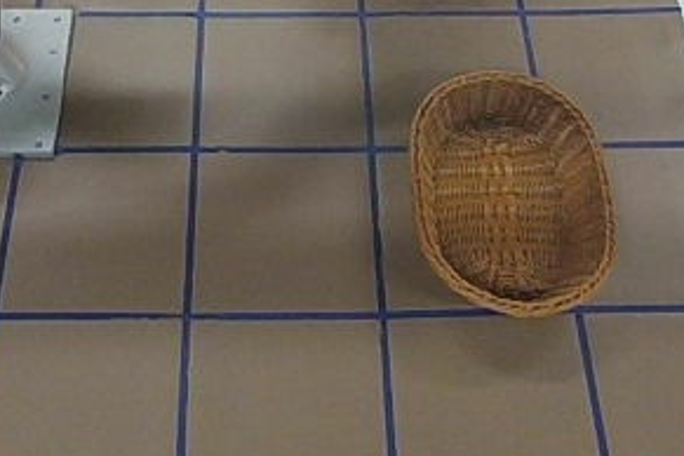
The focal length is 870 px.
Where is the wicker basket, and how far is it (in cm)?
(513, 179), 113.3 cm
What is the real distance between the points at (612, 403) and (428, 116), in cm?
41.3
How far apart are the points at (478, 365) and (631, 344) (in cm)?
18.6
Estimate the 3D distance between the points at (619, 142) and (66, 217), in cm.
74.9
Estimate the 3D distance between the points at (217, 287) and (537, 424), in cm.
41.0
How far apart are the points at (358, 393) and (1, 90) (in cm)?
62.5
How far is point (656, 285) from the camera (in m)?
1.076
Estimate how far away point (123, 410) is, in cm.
100.7
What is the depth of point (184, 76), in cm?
124.2
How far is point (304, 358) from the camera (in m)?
1.035
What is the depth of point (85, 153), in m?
1.183
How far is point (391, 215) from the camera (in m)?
1.127
